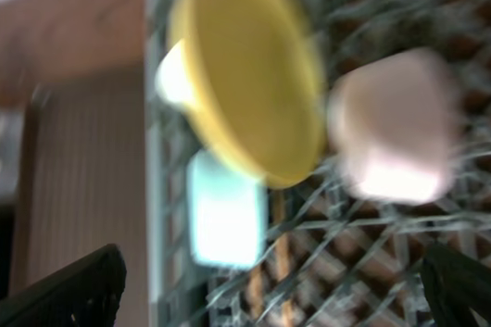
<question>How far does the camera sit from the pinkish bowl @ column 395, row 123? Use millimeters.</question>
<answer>188</answer>
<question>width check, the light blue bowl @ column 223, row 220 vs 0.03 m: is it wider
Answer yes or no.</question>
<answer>Yes.</answer>
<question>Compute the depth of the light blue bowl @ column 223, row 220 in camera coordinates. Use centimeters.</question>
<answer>23.5</answer>
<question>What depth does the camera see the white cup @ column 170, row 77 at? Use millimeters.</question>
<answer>277</answer>
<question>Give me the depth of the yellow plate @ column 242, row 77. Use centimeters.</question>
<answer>21.0</answer>
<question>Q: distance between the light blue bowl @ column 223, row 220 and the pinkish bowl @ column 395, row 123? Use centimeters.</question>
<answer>14.2</answer>
